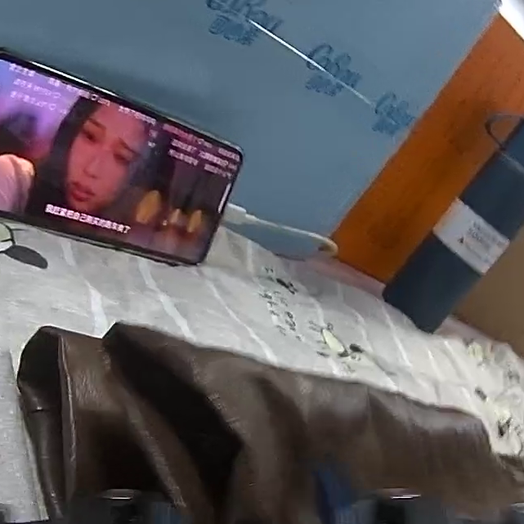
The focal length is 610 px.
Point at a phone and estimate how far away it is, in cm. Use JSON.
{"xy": [47, 149], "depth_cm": 25.7}
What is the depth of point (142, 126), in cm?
28.5
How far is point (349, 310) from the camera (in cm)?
45.5
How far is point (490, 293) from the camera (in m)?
0.713
